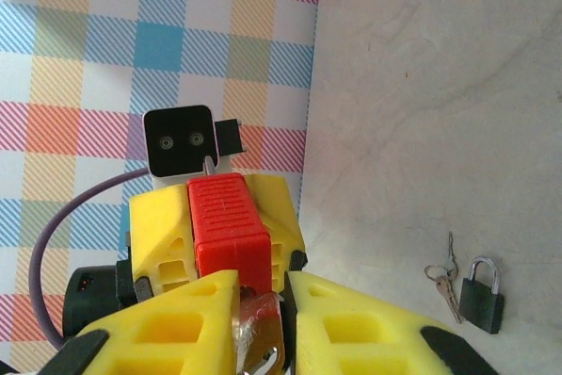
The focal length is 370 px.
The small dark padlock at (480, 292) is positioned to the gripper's right.
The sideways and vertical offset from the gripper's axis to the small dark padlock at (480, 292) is 165 mm to the right and 143 mm down.
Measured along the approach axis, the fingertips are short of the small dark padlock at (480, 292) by 131 mm.
